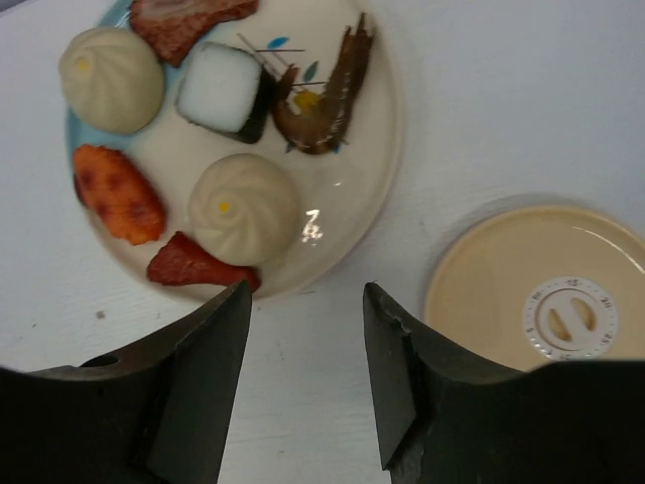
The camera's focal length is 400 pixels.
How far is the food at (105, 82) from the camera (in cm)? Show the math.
Real size ~ 5.5 cm
Edge pixels: (68, 103), (155, 56)
Size in the image = sqrt((155 - 68)**2 + (103 - 56)**2) = 99 px
Depth = focal length * real size / size in the image = 400 * 5.5 / 99 = 22.2 cm
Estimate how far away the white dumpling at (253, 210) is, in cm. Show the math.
Real size ~ 5.8 cm
Edge pixels: (188, 210), (300, 210)
Size in the image = 300 - 188 = 112 px
Depth = focal length * real size / size in the image = 400 * 5.8 / 112 = 20.7 cm
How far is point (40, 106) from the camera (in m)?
0.266
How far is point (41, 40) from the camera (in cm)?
26.3
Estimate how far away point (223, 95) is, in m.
0.201
